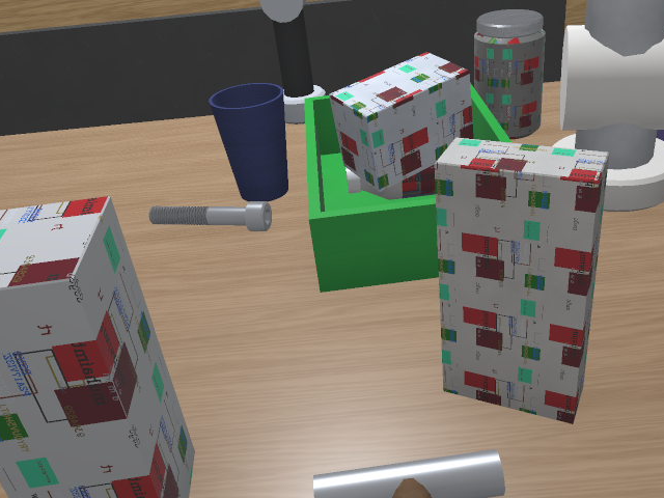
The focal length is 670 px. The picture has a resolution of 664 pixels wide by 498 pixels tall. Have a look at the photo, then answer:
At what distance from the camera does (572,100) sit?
617mm

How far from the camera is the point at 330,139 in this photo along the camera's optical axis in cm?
83.1

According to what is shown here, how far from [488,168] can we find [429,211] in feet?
0.63

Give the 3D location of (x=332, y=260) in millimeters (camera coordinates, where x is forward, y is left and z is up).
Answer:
(580, -1, -10)

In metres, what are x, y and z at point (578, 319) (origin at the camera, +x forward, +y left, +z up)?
(0.390, -0.146, -0.042)

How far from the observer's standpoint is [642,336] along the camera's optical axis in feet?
1.63

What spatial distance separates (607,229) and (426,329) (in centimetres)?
22.4

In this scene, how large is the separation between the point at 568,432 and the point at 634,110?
1.091ft

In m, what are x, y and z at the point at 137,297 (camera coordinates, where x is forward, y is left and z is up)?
(0.378, 0.107, -0.027)

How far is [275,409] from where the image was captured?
0.48m

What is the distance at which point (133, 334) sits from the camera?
36.1 centimetres

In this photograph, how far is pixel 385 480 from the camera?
387mm

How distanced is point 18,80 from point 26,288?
95.7 cm

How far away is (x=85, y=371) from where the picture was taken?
316mm

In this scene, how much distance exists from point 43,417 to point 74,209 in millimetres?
102

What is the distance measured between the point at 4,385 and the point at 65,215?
0.278ft

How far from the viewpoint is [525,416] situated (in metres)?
0.45

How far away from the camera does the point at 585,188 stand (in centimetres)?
34.5
